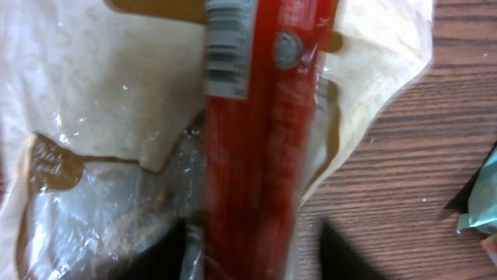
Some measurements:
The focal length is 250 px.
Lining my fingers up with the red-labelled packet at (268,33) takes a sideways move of 0.6 centimetres to the right.
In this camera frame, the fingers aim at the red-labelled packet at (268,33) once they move up.
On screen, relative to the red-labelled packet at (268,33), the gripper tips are lower.
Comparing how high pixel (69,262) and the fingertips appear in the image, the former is lower.
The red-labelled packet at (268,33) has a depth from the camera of 6.7 centimetres.
